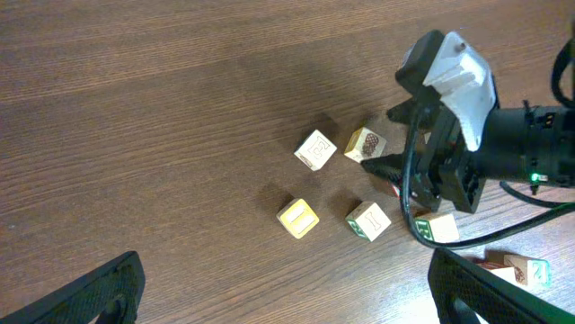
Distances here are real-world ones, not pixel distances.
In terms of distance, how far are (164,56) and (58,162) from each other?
6.03 inches

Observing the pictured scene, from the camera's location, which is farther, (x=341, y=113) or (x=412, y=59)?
(x=341, y=113)

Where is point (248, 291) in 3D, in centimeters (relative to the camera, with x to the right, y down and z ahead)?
(-4.2, 13.4, 30.5)

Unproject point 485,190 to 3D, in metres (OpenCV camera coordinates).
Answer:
(0.251, 0.035, 0.368)

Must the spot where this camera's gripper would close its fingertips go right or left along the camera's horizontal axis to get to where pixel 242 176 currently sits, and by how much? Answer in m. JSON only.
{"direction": "left", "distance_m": 0.050}

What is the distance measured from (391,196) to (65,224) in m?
0.347

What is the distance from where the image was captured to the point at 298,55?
34.8 centimetres

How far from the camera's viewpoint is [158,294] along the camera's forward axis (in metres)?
0.290

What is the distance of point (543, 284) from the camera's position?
332 mm

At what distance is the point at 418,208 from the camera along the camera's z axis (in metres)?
0.349

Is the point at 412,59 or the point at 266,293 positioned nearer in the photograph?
the point at 412,59

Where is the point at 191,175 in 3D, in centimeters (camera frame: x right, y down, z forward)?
(-10.3, 1.3, 31.0)

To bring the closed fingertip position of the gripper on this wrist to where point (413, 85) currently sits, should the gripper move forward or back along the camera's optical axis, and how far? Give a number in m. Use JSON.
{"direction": "forward", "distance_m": 0.103}

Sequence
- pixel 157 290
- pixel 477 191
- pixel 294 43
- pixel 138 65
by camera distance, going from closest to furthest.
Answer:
pixel 477 191 → pixel 157 290 → pixel 138 65 → pixel 294 43

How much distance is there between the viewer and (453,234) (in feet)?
1.050

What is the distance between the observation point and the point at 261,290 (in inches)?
12.11

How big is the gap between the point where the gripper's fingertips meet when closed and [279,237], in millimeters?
227

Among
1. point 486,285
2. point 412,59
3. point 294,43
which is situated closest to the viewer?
point 486,285

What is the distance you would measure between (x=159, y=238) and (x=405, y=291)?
0.279 meters

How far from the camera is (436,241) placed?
0.316 metres

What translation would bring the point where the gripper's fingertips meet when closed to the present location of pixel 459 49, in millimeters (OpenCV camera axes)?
(114, -108, 95)

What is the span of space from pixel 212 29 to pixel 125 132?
151 millimetres

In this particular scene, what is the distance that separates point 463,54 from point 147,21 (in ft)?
1.031

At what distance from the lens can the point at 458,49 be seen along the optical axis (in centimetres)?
19.0

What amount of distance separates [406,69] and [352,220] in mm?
169

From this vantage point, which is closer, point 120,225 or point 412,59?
point 412,59

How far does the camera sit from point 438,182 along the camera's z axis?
0.233 meters
